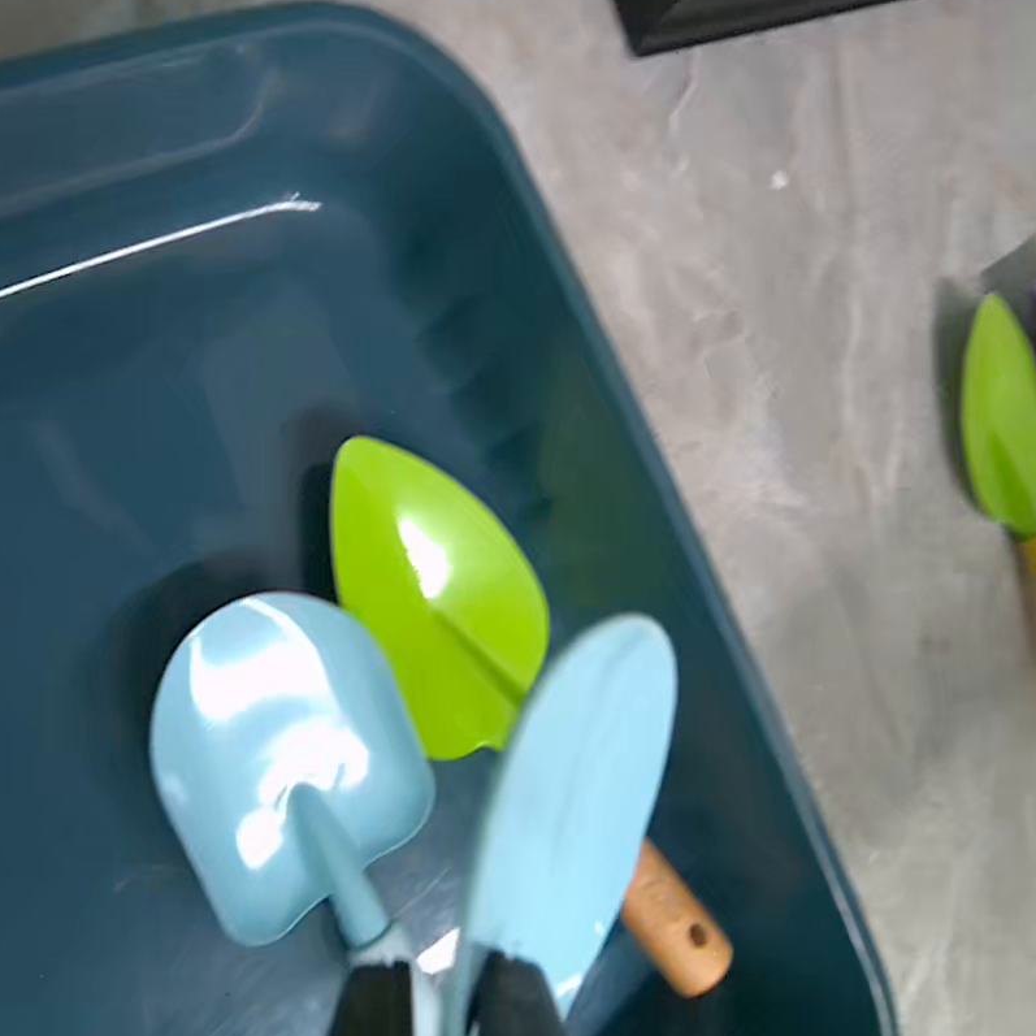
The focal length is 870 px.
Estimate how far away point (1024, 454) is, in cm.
42.6
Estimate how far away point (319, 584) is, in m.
0.27
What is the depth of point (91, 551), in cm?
24.6
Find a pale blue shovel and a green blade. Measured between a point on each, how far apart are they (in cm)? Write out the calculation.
Pale blue shovel: at (293, 776), depth: about 24.9 cm
Green blade: at (1013, 441), depth: about 42.2 cm
Difference in the image plane: about 33.5 cm
Depth difference = 42.2 - 24.9 = 17.3 cm
Total distance = sqrt(difference in the image plane^2 + depth difference^2) = sqrt(33.5^2 + 17.3^2) = 37.7 cm
